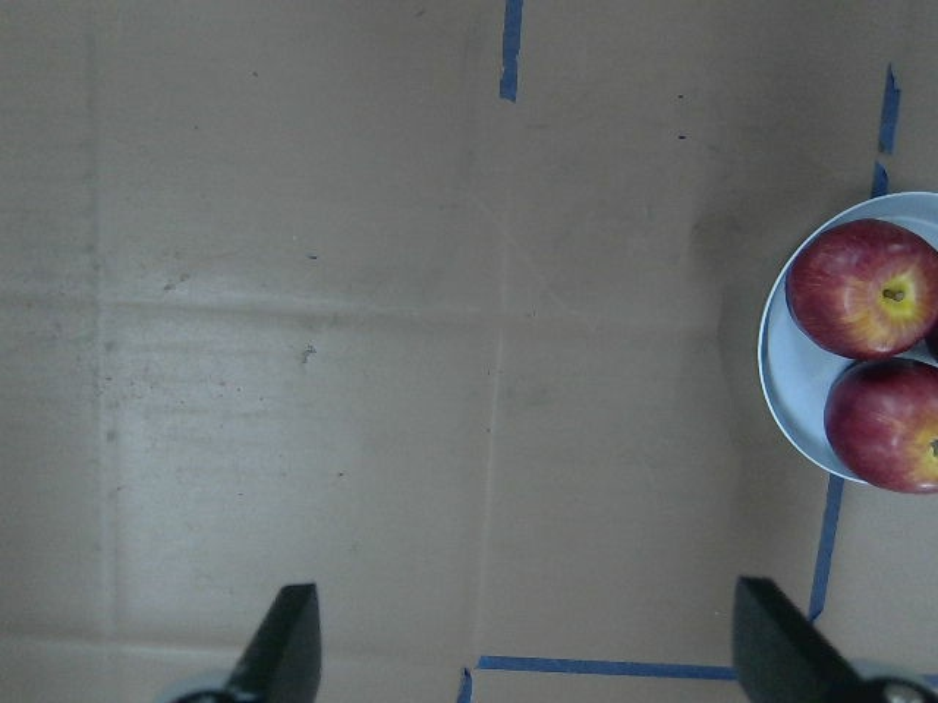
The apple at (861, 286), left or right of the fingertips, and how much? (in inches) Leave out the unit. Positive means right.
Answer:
+7.7
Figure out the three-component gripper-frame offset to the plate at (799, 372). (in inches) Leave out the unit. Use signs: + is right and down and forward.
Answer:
[+7.8, -0.7, +11.0]
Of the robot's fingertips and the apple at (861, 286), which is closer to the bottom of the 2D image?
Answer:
The robot's fingertips.
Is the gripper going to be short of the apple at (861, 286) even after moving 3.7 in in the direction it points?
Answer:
Yes.
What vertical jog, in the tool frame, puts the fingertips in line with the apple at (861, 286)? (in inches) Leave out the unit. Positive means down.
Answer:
-2.9
